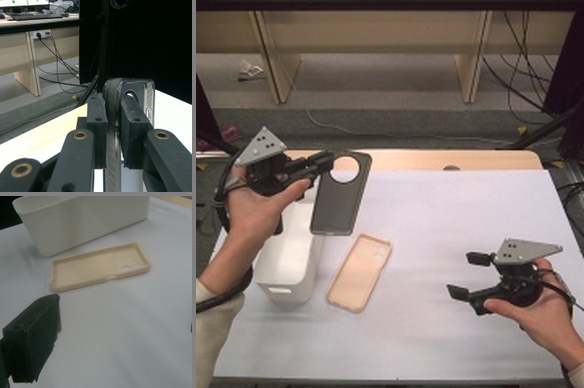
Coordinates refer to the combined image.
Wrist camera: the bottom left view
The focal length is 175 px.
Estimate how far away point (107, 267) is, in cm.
30.3
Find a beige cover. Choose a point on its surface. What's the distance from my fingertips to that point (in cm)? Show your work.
Where the fingertips would meet: pixel (124, 302), depth ≈ 11.2 cm
Beige cover: pixel (101, 268), depth ≈ 30.4 cm
Ahead = object depth - fingertip depth = 30.4 - 11.2 = 19.2 cm
Right of the fingertips ≈ -2.4 cm
Down from the fingertips ≈ -4.8 cm
Total distance = sqrt(ahead^2 + right^2 + down^2) = sqrt(19.2^2 + (-2.4)^2 + (-4.8)^2) = 19.9 cm
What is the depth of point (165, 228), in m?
0.373
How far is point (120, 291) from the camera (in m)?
0.263
